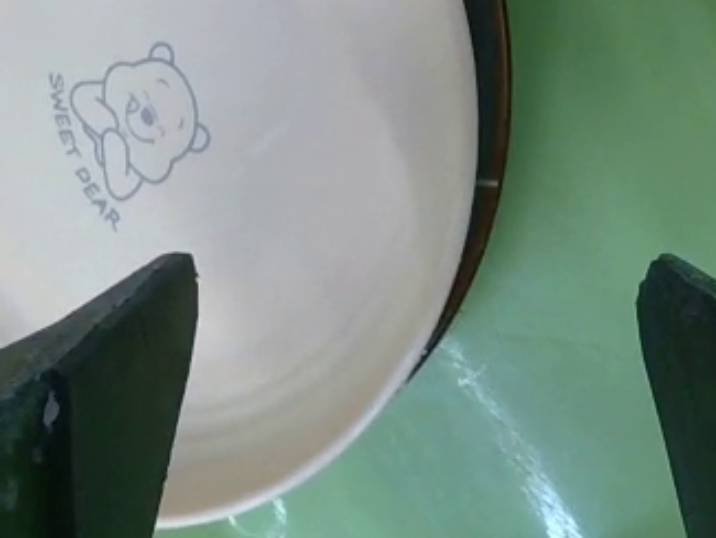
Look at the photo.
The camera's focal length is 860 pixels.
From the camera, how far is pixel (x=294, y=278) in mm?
roughly 217 mm
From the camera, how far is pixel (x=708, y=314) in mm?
roughly 114 mm
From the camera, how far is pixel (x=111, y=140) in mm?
roughly 232 mm
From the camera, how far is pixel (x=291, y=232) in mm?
roughly 215 mm
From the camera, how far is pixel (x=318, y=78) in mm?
roughly 199 mm
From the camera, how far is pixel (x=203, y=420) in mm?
roughly 230 mm
